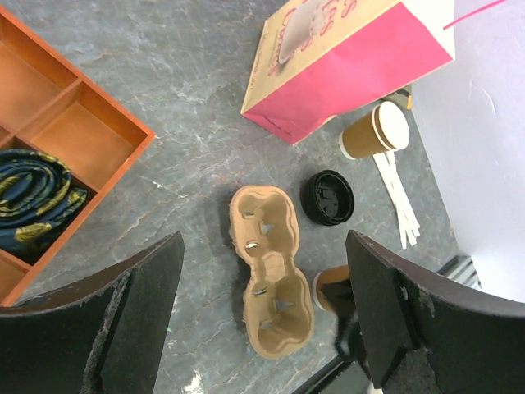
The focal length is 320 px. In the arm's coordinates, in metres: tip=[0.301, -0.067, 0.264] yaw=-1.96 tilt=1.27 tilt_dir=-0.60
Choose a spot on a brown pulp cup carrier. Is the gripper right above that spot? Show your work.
Brown pulp cup carrier: at (265, 227)
Where the gripper would land: (131, 277)
Offset right in the picture ≈ 0.176 m
Offset up in the picture ≈ 0.079 m
Picture right, in the arm's axes = (cos(yaw), sin(yaw)) = (cos(-1.96), sin(-1.96)) = (-0.379, -0.925)
Picture up, in the arm's axes = (-sin(yaw), cos(yaw)) = (0.925, -0.379)
Move = offset right × picture right + offset up × picture up = 0.176 × (-0.379, -0.925) + 0.079 × (0.925, -0.379) = (0.006, -0.193) m
New position = tip + move = (0.301, -0.067) + (0.006, -0.193) = (0.307, -0.260) m
Distance to move = √(0.006² + (-0.193)²) = 0.193 m
Lined up (within 0.02 m)? 0.193 ≥ 0.02, so no
